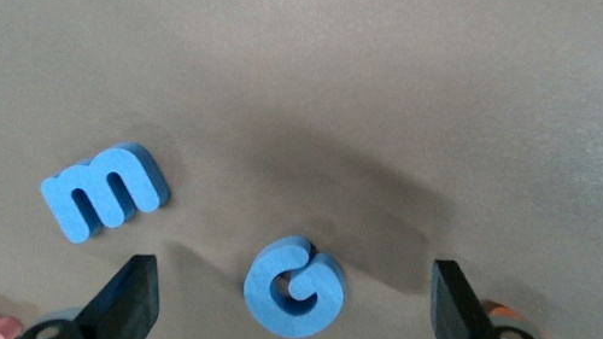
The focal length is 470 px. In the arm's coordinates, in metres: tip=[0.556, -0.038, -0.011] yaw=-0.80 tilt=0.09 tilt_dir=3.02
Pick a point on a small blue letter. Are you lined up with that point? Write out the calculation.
Small blue letter: pixel (298, 315)
Where the gripper would land: (295, 280)
Gap right in the image ≈ 0.002 m
Gap up in the image ≈ -0.005 m
Image right, in the arm's axes = (cos(yaw), sin(yaw)) = (cos(-0.80), sin(-0.80)) = (0.697, -0.717)
Image up, in the arm's axes = (-sin(yaw), cos(yaw)) = (0.717, 0.697)
Move = gap right · image right + gap up · image up = 0.002 · (0.697, -0.717) + (-0.005) · (0.717, 0.697) = (-0.002, -0.005) m
New position = tip + move = (0.556, -0.038) + (-0.002, -0.005) = (0.554, -0.043) m
Distance to move = √((-0.002)² + (-0.005)²) = 0.005 m
Lined up (within 0.02 m)? 0.005 < 0.02, so yes
